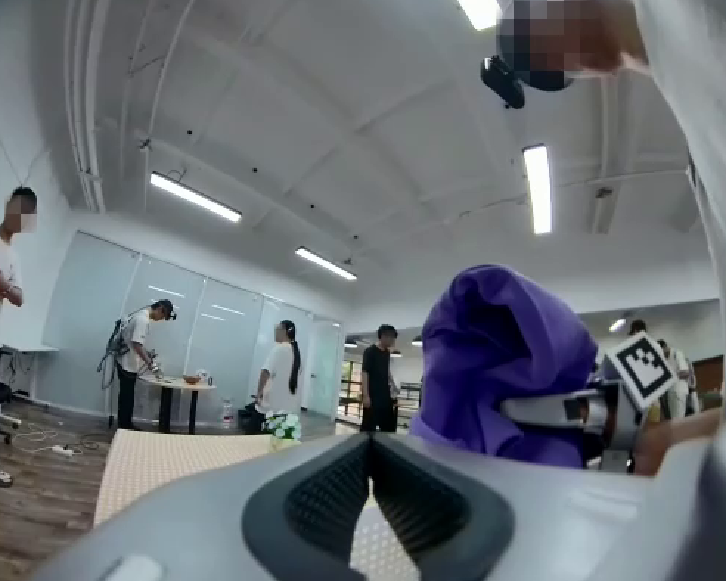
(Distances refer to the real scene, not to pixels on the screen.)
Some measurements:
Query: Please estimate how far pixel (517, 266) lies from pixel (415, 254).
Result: 2.00 m
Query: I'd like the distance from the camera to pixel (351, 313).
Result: 5.26 m
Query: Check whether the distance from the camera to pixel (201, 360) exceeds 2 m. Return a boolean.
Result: true
